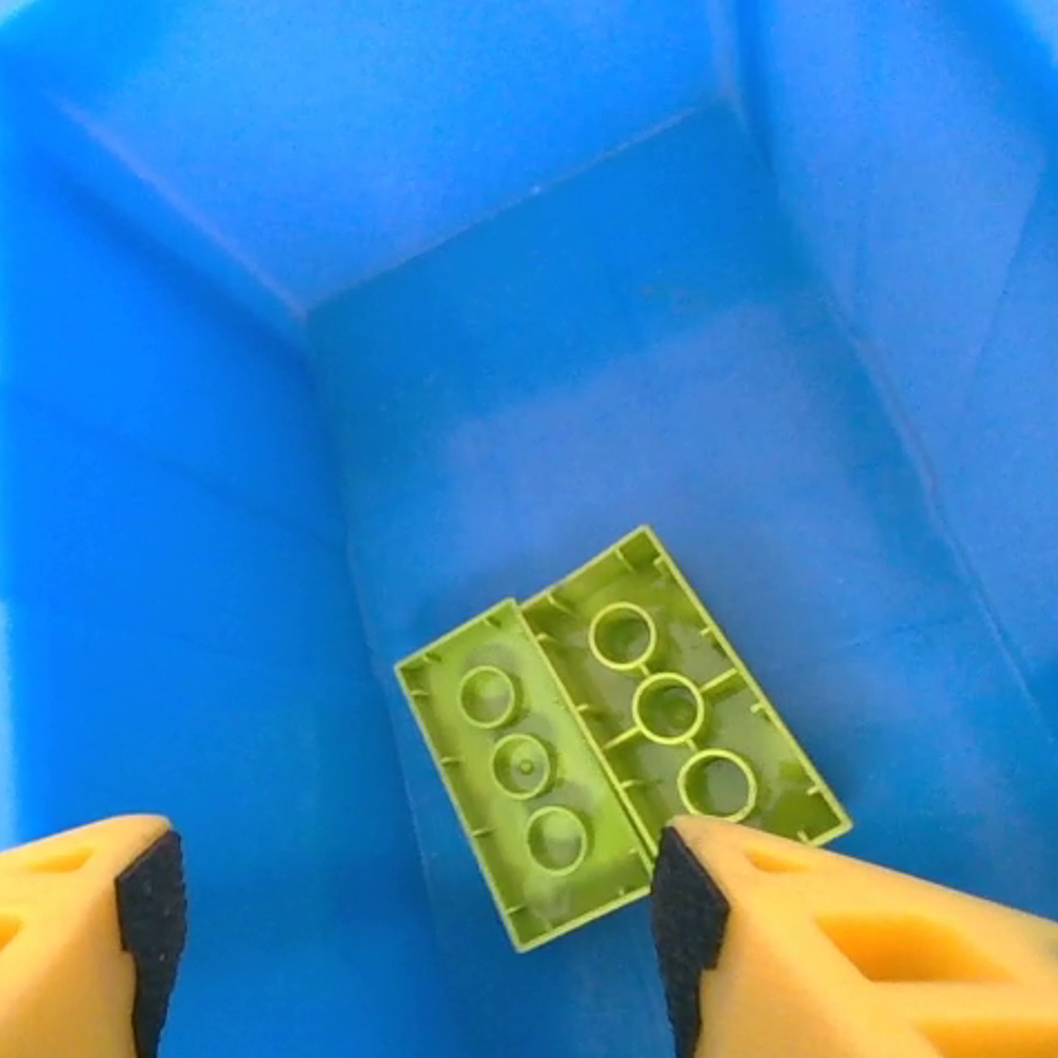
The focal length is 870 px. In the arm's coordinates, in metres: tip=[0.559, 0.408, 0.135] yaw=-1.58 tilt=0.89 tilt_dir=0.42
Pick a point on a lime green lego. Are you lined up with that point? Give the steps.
Lime green lego: pixel (611, 684)
Where the gripper would land, going straight down: (625, 842)
Error right in the picture ≈ -0.001 m
Error up in the picture ≈ 0.031 m
Picture right, in the arm's axes = (cos(yaw), sin(yaw)) = (cos(-1.58), sin(-1.58)) = (-0.009, -1.000)
Picture up, in the arm's axes = (-sin(yaw), cos(yaw)) = (1.000, -0.009)
Move = error right × picture right + error up × picture up = -0.001 × (-0.009, -1.000) + 0.031 × (1.000, -0.009) = (0.031, 0.001) m
Goal = tip + move = (0.559, 0.408) + (0.031, 0.001) = (0.590, 0.409) m
Length of the move = √(0.031² + 0.001²) = 0.031 m
Lined up (within 0.02 m)? 0.031 ≥ 0.02, so no
